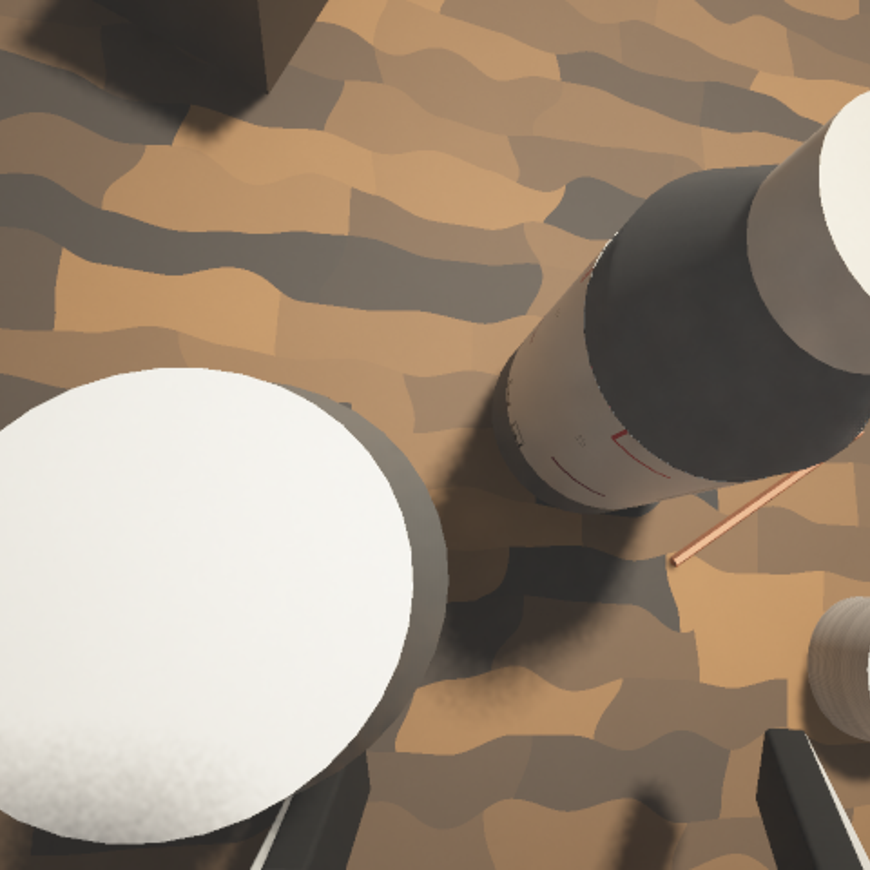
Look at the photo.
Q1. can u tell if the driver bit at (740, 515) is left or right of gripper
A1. right

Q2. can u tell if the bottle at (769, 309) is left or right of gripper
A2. right

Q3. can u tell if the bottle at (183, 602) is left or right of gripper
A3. left

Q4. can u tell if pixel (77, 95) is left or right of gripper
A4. left

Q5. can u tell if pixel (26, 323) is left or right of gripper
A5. left

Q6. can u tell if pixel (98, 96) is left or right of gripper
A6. left

